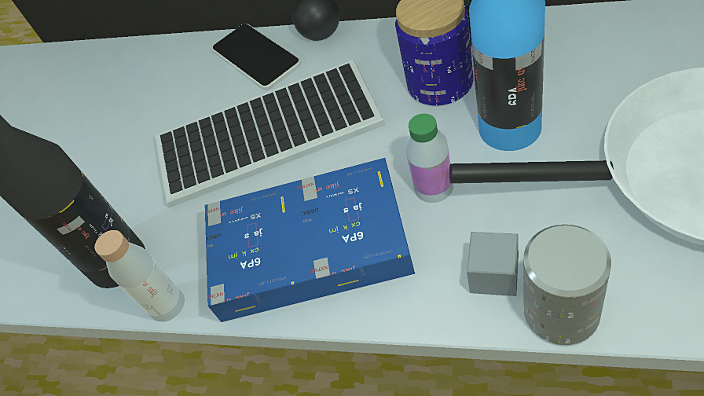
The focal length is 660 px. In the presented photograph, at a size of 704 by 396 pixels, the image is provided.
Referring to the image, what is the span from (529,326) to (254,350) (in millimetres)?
1226

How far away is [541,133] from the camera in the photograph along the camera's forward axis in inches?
31.82

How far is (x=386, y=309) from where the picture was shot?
2.340 feet

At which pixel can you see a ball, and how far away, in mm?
[316,18], 945 mm

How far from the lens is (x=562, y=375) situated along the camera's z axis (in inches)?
61.66

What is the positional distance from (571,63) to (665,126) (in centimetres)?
15.4

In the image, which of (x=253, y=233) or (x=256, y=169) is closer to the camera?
(x=253, y=233)

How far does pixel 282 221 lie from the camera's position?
759 mm

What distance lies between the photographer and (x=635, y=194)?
72.8cm

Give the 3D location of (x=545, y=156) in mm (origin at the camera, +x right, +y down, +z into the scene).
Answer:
(230, -49, 787)

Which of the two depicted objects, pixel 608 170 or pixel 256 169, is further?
pixel 256 169

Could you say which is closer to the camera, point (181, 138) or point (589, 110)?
point (589, 110)

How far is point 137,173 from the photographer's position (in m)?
0.91

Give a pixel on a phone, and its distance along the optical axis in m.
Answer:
[256,56], 0.993 m

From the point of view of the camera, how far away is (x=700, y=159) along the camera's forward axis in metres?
0.74

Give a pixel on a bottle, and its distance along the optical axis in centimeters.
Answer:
(428,159), 71.9 centimeters

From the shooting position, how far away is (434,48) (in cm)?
78.5

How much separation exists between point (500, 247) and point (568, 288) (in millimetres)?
116

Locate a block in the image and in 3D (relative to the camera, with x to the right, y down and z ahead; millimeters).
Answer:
[493,263], at (141, 66, 665)

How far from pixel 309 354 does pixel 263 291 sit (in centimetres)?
106.8

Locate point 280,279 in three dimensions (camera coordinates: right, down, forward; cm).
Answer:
(-7.7, 8.7, 71.3)
